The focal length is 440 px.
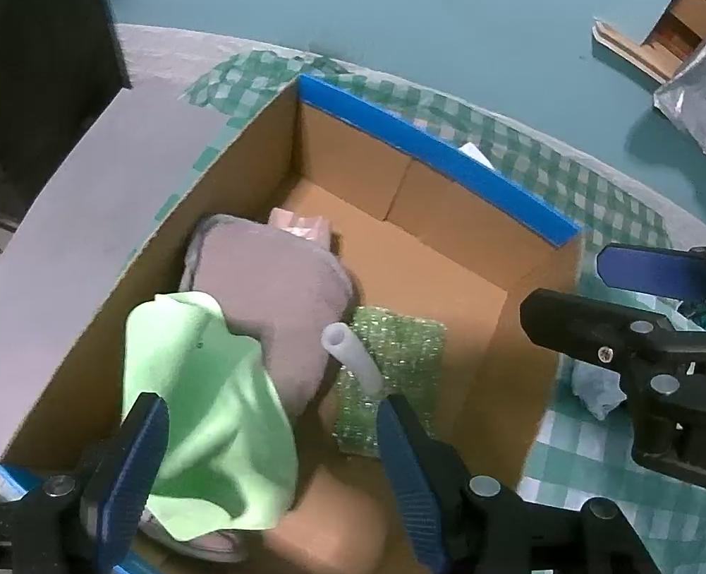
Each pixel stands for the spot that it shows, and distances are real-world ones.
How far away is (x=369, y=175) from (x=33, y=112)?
2.505ft

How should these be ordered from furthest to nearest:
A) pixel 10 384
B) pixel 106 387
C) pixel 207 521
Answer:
pixel 10 384 → pixel 106 387 → pixel 207 521

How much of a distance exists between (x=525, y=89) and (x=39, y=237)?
34.89 inches

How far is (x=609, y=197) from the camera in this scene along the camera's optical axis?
0.901m

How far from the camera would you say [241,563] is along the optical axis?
0.241 metres

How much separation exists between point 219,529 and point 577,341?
204 mm

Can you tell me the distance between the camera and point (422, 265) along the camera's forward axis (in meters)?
0.358

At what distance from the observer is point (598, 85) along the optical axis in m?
0.714

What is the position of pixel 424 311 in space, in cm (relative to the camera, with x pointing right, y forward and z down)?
(5.7, 34.2, 1.9)

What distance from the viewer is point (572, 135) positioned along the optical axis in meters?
0.858

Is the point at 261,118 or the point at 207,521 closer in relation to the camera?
the point at 207,521

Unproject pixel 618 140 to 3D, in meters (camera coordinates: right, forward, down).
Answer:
(0.624, 0.816, -0.323)

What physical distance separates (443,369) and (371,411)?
2.79 inches

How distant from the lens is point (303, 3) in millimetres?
719

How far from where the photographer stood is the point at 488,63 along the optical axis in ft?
2.497

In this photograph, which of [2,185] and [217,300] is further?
[2,185]

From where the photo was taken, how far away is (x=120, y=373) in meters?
0.233

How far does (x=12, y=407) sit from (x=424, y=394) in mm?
310

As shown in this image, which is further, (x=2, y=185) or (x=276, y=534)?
(x=2, y=185)

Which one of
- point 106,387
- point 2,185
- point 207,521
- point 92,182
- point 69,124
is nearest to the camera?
point 207,521

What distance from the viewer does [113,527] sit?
0.063 meters

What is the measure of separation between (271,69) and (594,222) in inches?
31.30

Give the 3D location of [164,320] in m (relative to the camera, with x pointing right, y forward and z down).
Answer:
(-0.068, 0.146, 0.012)
